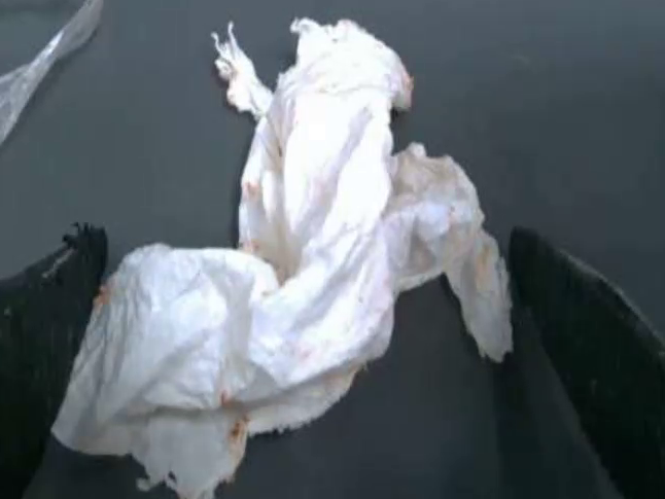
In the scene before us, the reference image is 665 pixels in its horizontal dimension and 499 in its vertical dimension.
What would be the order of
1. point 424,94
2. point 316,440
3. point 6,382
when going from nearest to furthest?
point 6,382 → point 316,440 → point 424,94

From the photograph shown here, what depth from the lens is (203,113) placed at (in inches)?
5.54

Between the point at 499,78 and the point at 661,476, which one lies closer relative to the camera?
the point at 661,476

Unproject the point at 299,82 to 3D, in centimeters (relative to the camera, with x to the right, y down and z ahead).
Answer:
(-0.9, -3.2, 13.0)

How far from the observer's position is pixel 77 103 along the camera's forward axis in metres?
0.135

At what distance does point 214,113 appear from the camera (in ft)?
0.463

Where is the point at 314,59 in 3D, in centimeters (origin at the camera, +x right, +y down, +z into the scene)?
(-0.5, -3.8, 13.5)

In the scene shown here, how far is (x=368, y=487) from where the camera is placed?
0.113 m

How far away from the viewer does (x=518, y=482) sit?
0.118 meters

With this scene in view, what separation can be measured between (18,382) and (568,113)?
15.5 centimetres

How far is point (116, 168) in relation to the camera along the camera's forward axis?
13.0cm

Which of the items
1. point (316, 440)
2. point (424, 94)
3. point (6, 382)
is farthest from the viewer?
point (424, 94)

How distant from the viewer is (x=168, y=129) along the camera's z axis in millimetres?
137

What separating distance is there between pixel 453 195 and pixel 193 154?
0.225 feet

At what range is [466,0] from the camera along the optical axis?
17.4 centimetres

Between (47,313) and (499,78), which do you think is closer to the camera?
(47,313)

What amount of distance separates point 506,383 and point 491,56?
3.17 inches

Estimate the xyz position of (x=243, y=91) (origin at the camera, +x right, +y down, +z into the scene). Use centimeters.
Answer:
(-2.6, -3.4, 14.2)

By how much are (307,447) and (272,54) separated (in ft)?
0.291

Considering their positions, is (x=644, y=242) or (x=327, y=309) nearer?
(x=327, y=309)

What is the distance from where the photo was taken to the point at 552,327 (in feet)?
0.382

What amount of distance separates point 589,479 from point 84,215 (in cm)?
13.0

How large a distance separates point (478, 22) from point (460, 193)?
0.068 m
